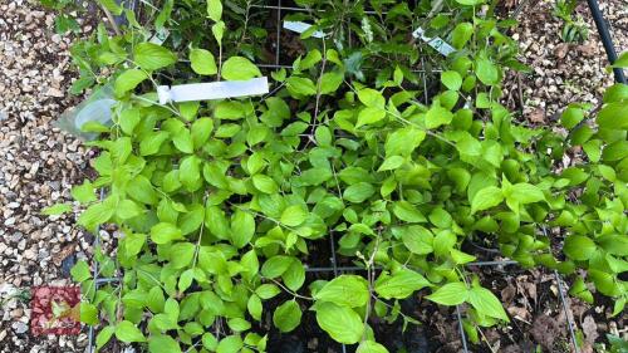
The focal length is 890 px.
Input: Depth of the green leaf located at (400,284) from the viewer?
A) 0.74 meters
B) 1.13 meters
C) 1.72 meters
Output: B)
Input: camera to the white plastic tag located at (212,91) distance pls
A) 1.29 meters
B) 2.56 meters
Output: A)
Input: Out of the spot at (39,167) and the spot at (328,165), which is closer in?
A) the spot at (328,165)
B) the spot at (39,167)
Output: A)
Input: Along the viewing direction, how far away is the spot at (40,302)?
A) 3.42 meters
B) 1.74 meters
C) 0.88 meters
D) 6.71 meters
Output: B)
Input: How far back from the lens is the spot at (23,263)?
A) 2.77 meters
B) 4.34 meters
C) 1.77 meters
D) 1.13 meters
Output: C)
